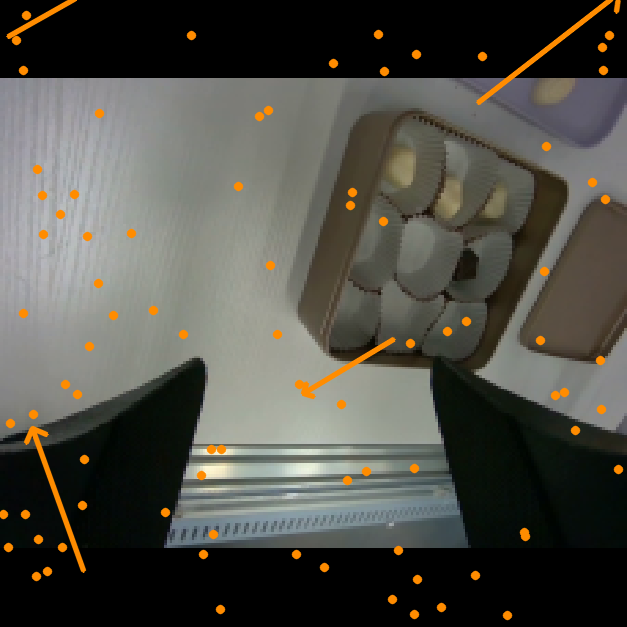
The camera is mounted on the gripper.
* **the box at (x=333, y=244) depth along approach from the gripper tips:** 144 millimeters
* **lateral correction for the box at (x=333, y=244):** right
